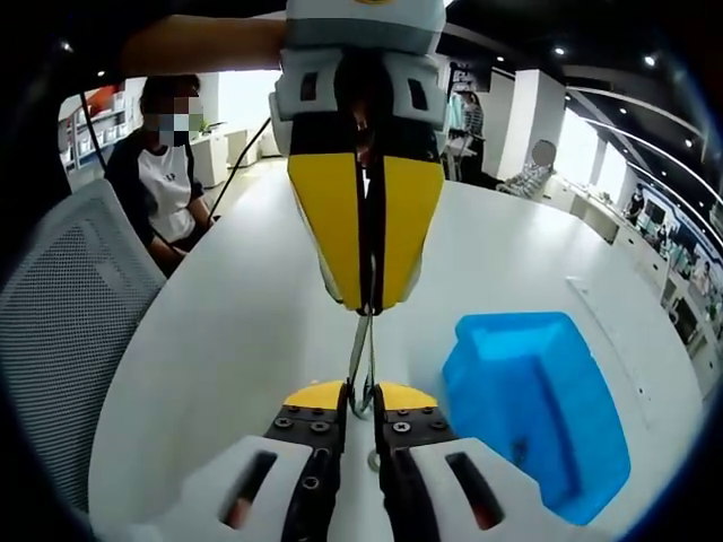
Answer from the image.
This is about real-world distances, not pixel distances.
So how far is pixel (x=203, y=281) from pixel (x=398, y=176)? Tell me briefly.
239 mm or so.
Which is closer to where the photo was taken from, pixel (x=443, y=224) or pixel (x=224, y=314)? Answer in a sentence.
Pixel (x=224, y=314) is closer to the camera.
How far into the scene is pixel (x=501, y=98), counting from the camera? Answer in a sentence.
Its depth is about 2695 mm.
